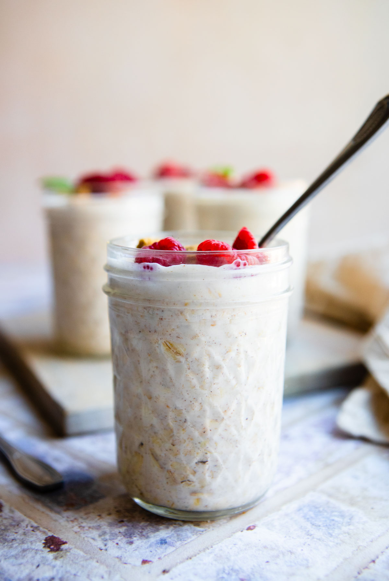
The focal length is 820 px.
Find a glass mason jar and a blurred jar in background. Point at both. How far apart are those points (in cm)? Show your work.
Glass mason jar: pixel (197, 373), depth ≈ 30.0 cm
Blurred jar in background: pixel (88, 250), depth ≈ 43.3 cm
Gap across the image ≈ 7.7 cm
Depth gap = 43.3 - 30.0 = 13.3 cm
Total distance = sqrt(gap across the image^2 + depth gap^2) = sqrt(7.7^2 + 13.3^2) = 15.4 cm
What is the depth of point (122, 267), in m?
0.306
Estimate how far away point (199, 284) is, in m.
0.295
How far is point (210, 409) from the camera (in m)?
0.302
